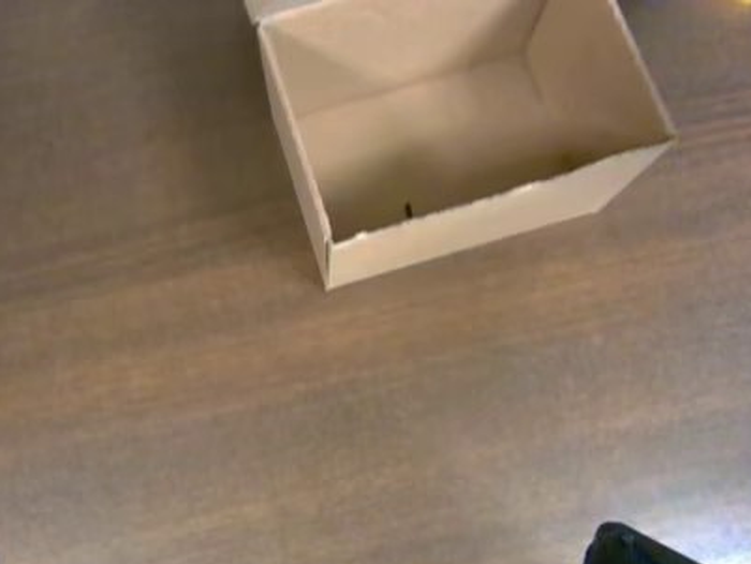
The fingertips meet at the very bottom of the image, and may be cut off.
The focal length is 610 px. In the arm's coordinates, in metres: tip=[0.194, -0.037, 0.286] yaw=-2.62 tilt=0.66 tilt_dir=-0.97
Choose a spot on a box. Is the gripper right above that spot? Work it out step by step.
Box: at (472, 120)
Spot straight below the gripper: (322, 485)
Gap right in the image ≈ 0.108 m
Gap up in the image ≈ 0.253 m
Image right, in the arm's axes = (cos(yaw), sin(yaw)) = (cos(-2.62), sin(-2.62)) = (-0.867, -0.498)
Image up, in the arm's axes = (-sin(yaw), cos(yaw)) = (0.498, -0.867)
Move = gap right × image right + gap up × image up = 0.108 × (-0.867, -0.498) + 0.253 × (0.498, -0.867) = (0.032, -0.273) m
New position = tip + move = (0.194, -0.037) + (0.032, -0.273) = (0.226, -0.310) m
Length of the move = √(0.032² + (-0.273)²) = 0.275 m
Lined up (within 0.02 m)? 0.275 ≥ 0.02, so no
